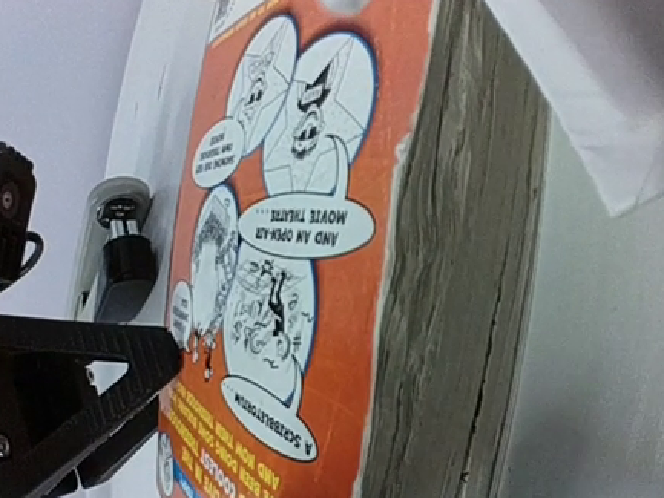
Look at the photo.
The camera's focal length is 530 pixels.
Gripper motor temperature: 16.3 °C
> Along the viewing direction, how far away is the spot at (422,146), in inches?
3.2
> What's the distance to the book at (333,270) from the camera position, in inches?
3.7
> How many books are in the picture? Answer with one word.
One
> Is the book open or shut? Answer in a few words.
It is shut.
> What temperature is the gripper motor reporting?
The gripper motor is reporting 16.3 °C.
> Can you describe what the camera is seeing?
A thick book with an orange cover, cartoon drawings and speech bubbles is seen close up beside a black gripper, with pale surfaces around it and something white at the upper right.
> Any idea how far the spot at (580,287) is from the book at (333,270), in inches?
1.7
